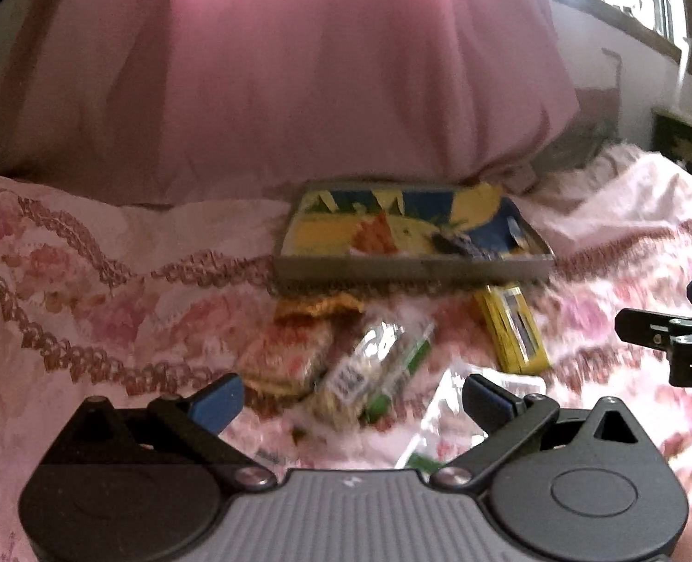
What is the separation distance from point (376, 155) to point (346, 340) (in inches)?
16.94

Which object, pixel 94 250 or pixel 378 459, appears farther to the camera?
pixel 94 250

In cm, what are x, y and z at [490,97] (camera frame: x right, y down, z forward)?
(26.7, -34.6, 53.4)

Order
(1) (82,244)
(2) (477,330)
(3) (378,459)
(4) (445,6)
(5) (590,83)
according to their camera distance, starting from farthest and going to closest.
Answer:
(5) (590,83) > (4) (445,6) > (1) (82,244) > (2) (477,330) > (3) (378,459)

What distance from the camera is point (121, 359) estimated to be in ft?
1.056

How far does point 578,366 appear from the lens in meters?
0.285

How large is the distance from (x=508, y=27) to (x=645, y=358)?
601mm

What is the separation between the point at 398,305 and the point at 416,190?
0.285 metres

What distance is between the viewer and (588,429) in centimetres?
6.4

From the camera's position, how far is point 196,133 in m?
0.619

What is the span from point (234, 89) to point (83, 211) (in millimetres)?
368

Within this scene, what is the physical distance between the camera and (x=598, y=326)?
32.3cm

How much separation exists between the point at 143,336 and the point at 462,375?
0.357 metres

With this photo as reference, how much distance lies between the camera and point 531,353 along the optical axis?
0.297 m

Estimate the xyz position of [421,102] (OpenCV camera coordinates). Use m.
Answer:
(0.140, -0.341, 0.577)

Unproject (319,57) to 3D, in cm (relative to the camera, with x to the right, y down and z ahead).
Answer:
(-5.5, -44.7, 57.9)

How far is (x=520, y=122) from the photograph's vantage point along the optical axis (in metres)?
0.552

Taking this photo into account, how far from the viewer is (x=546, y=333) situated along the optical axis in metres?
0.331

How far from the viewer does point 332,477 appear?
0.195 feet

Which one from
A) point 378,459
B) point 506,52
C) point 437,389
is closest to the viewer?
point 378,459

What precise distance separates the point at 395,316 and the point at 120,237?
0.432m

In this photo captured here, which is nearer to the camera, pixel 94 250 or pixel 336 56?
pixel 94 250

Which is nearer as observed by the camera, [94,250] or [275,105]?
[94,250]
